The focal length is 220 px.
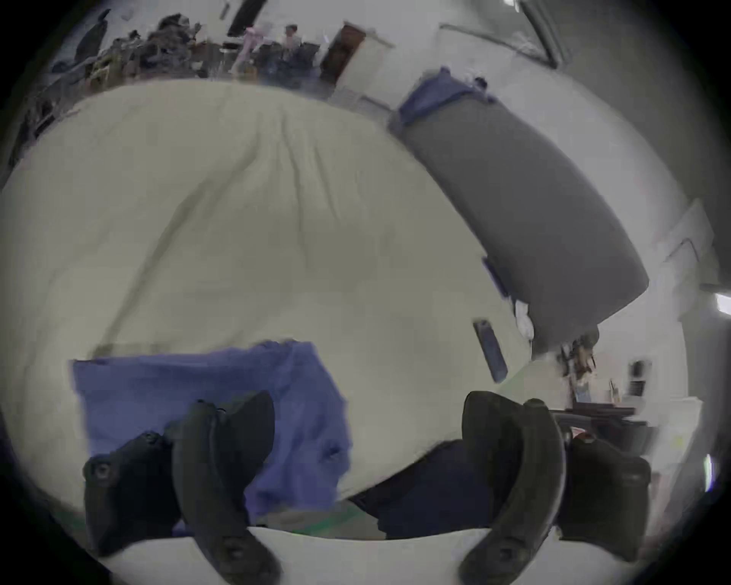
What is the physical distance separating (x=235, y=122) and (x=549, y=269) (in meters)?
1.05

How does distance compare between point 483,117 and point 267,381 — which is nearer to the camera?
point 267,381

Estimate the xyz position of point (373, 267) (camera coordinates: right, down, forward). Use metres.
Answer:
(0.014, -0.046, 0.388)

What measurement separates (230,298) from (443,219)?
2.273 ft

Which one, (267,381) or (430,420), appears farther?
(430,420)

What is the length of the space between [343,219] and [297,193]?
0.350ft

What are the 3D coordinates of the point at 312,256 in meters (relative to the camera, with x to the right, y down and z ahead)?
(-0.083, -0.057, 0.327)

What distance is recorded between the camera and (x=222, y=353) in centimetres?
19.4

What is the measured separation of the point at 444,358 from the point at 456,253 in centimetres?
36.5

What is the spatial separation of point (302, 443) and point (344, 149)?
0.75 m

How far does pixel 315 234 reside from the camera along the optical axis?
0.35 meters

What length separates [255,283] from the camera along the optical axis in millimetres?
258

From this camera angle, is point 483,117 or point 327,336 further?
point 483,117

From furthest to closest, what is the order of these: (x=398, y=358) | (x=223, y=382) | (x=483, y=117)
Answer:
(x=483, y=117), (x=398, y=358), (x=223, y=382)

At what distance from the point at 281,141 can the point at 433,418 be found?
69.1cm

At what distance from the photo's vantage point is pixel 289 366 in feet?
0.74

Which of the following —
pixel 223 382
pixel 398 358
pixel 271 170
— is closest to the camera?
pixel 223 382

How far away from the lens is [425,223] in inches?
23.68

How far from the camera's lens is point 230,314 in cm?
22.2

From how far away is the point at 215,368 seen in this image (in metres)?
0.18

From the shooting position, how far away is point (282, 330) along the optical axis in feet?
0.82

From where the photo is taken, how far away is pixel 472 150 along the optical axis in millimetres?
712

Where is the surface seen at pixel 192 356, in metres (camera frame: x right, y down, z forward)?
(-0.184, 0.067, 0.175)
